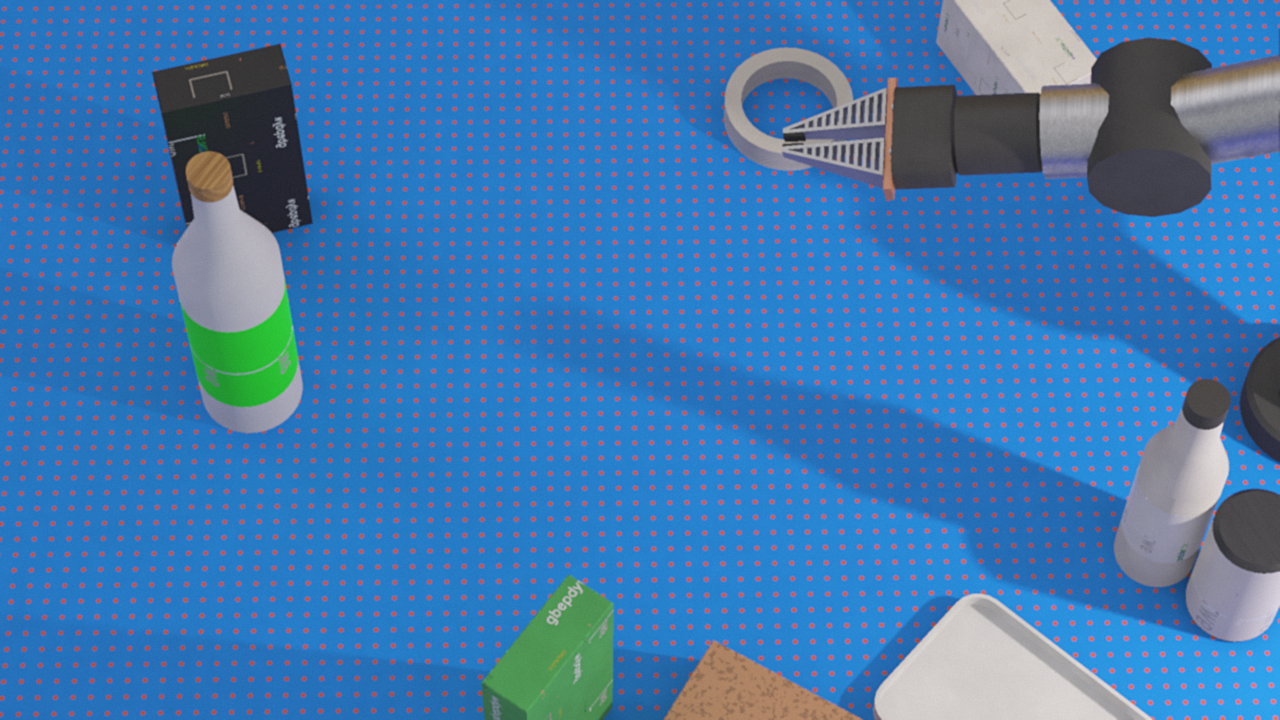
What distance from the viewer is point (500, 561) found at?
88.82 inches

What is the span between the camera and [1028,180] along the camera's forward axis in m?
2.427

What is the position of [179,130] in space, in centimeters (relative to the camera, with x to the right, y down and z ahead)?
(-33.6, -16.7, 224.4)

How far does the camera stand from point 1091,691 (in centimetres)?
220.7

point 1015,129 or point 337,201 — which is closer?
point 1015,129

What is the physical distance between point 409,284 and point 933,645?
495 mm

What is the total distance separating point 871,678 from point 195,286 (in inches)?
21.94

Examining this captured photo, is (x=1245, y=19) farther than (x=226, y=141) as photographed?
Yes

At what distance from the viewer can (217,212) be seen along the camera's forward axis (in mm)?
2084

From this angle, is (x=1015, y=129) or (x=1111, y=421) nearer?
(x=1015, y=129)

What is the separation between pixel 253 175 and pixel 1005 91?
590 mm

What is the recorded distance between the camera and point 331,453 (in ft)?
7.542

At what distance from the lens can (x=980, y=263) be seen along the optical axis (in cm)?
238.8

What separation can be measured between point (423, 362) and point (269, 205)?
0.171 meters

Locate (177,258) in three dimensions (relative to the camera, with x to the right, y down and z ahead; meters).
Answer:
(-0.324, -0.071, 2.151)

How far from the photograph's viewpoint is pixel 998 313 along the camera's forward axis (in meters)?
2.366

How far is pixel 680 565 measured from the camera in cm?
225.6
